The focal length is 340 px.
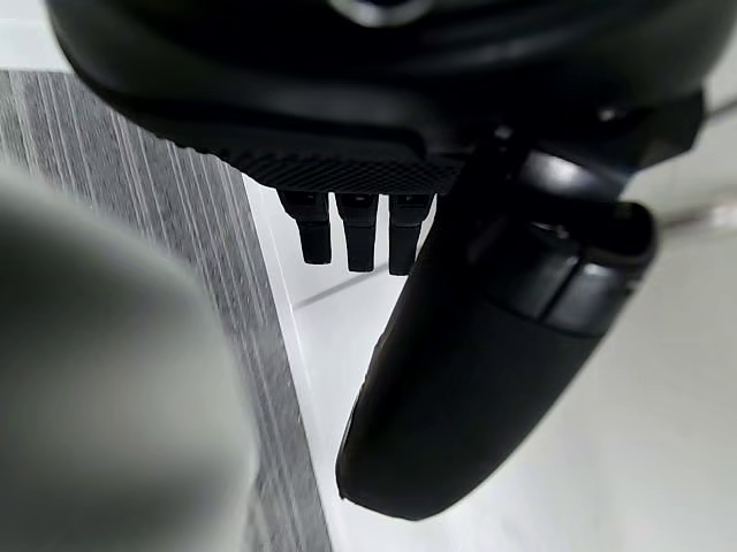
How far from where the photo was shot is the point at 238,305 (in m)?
0.57

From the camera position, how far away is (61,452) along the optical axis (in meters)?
0.14

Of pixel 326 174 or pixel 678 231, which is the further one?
pixel 678 231

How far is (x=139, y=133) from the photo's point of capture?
538mm

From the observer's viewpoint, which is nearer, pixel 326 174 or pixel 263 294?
pixel 326 174

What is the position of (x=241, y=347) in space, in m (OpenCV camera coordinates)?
(-0.236, 0.092, 0.567)

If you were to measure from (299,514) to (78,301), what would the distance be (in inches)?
21.53

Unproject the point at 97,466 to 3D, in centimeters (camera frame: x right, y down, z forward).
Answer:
(-9.9, 6.0, 11.7)

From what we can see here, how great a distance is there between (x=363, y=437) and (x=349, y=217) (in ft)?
0.27

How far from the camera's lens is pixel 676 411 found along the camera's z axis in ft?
0.39

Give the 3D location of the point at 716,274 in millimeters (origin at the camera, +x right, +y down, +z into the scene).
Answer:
(99, -5, 102)

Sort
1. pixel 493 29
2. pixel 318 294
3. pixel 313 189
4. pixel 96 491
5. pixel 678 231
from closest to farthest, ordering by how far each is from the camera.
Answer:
pixel 493 29, pixel 313 189, pixel 678 231, pixel 96 491, pixel 318 294

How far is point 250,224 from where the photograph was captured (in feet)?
1.97

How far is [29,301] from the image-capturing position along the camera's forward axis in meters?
0.13

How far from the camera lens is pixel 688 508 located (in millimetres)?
121

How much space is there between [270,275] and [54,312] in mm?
454

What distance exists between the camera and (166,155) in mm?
550

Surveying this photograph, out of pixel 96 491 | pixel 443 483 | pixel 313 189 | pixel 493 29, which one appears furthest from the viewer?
pixel 96 491

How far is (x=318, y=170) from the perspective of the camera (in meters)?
0.07

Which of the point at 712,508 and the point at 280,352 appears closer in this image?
the point at 712,508

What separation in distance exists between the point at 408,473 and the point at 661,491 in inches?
4.99

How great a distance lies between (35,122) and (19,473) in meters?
0.60

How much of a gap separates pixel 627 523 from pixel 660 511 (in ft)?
0.06
